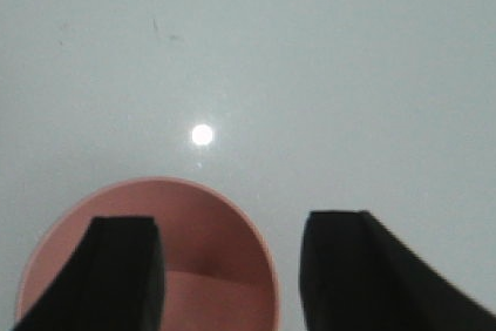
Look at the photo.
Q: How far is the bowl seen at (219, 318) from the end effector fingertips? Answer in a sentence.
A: The bowl seen at (219, 318) is located 23.6 cm from the end effector's fingertips.
